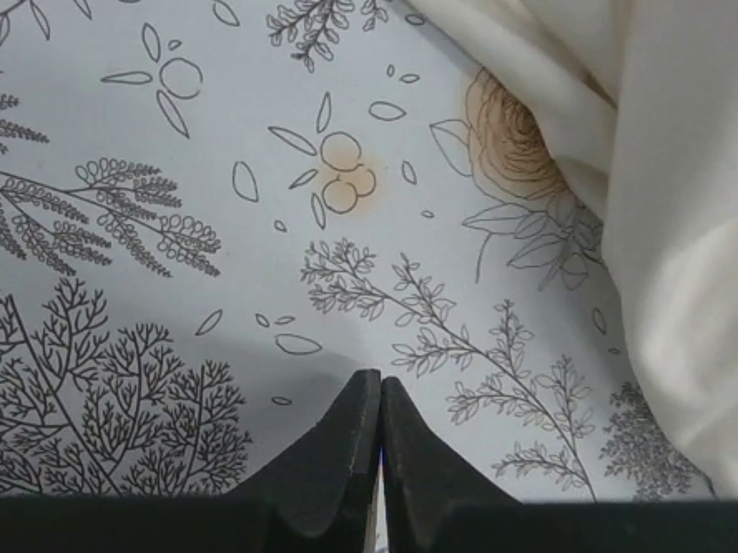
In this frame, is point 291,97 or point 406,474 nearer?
point 406,474

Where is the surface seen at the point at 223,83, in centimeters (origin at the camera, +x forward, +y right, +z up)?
(13.8, -3.0, 4.0)

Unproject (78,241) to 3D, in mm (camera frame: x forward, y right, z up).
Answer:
(132, -58, 7)

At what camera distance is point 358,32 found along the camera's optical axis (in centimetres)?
14.6

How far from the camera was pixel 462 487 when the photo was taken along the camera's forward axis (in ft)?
0.267

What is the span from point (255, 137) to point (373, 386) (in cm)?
5.9

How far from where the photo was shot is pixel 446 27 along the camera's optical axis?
15.2 centimetres

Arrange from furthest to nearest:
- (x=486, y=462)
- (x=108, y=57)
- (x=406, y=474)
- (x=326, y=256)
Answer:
(x=486, y=462) → (x=326, y=256) → (x=108, y=57) → (x=406, y=474)

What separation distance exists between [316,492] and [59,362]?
8.0 cm

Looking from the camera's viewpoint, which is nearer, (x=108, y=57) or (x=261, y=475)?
(x=261, y=475)

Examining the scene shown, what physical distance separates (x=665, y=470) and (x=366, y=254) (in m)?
0.126

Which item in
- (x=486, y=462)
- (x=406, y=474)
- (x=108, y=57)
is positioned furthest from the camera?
(x=486, y=462)

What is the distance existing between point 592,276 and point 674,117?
2.00 inches

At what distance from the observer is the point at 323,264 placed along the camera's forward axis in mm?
151

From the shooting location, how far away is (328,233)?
15.1 centimetres

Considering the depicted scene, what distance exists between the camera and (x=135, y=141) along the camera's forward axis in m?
0.133

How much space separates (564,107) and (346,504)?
0.116 m

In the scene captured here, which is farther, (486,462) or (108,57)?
(486,462)

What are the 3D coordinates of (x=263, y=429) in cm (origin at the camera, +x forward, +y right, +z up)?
(15.2, -2.5, -3.6)

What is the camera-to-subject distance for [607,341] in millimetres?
185

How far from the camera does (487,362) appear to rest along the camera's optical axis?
172 millimetres

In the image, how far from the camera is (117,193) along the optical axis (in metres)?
0.134
